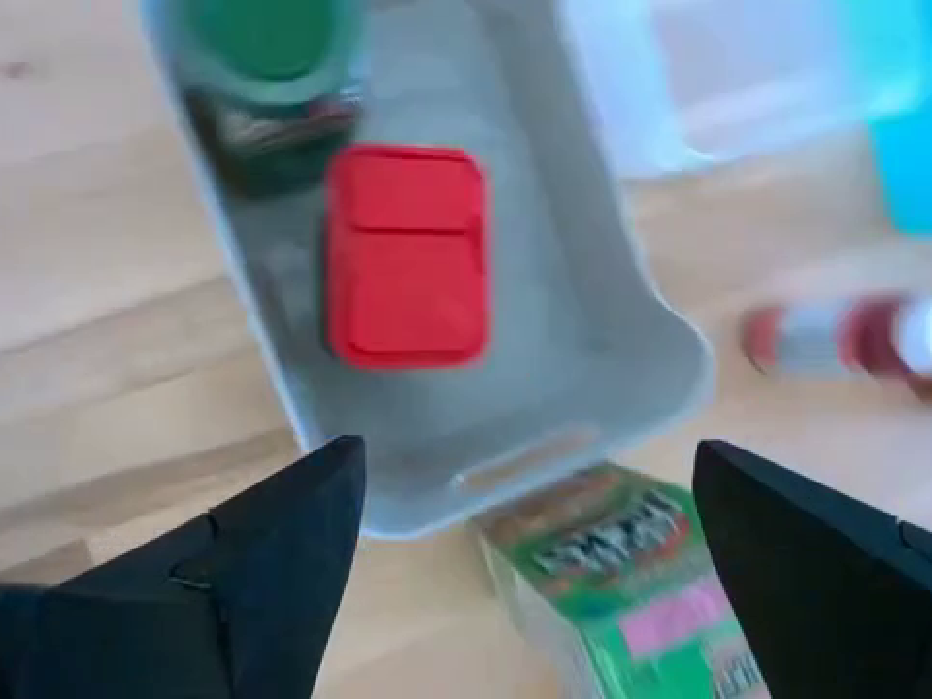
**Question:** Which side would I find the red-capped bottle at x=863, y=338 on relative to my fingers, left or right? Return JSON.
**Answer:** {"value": "right"}

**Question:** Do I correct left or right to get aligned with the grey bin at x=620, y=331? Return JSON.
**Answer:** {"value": "right"}

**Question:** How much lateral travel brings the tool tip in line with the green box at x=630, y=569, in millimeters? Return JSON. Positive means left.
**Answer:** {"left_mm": -37}

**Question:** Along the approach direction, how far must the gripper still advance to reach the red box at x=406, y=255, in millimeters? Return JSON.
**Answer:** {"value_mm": 86}

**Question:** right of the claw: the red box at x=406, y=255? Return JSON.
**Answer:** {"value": false}

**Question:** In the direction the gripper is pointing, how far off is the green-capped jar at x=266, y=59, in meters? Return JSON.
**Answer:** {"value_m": 0.064}

